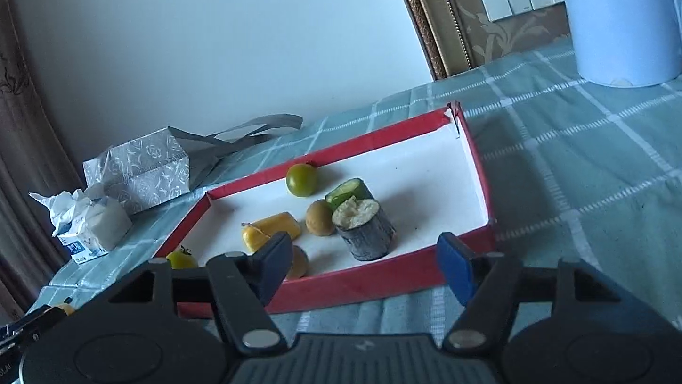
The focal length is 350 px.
Query: is the green round fruit near (x=300, y=179) too wide for a gripper opening of 5.9cm? Write 1 for yes and 0 for no.
Result: 0
Query: The dark-skinned sugarcane stub is the target. Does the green round fruit near (x=300, y=179) need to go farther from the camera or closer to it to reach it? Answer with one word.
Result: closer
Query: As the camera sees it, how much left or right, up or down, and forward or back does the green round fruit near (x=300, y=179) need to travel to get to the brown longan near (x=319, y=218)? In centimetres, please.
Result: 2.8cm right, then 2.5cm down, then 7.5cm back
